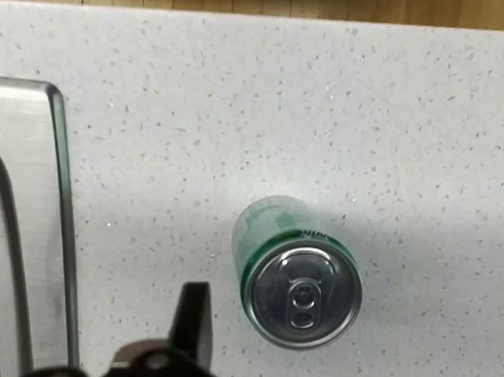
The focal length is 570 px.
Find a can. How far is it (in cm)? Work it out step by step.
Pixel: (298, 271)
Endpoints: (239, 281), (354, 261)
Size in pixels = √((354 − 239)² + (281 − 261)²) = 117 px
Actual size ≈ 5.2 cm
Distance from the camera = focal length × actual size / size in pixels = 570 × 5.2 / 117 = 25.3 cm
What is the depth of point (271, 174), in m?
0.347
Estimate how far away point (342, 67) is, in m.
0.335
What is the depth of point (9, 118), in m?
0.323
